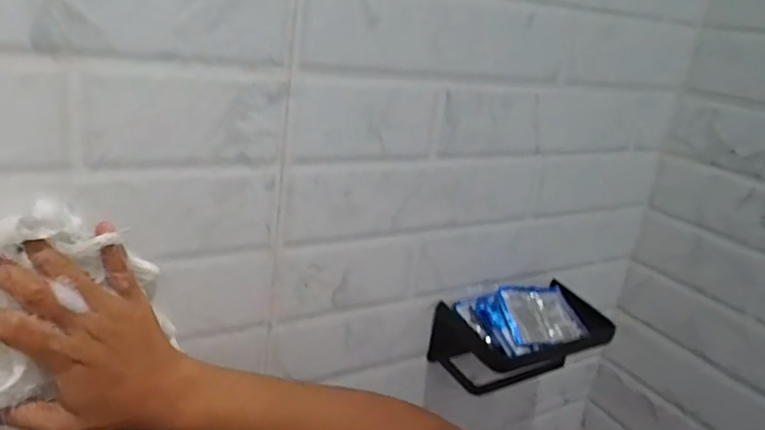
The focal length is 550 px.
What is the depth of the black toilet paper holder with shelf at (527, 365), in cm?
58.9
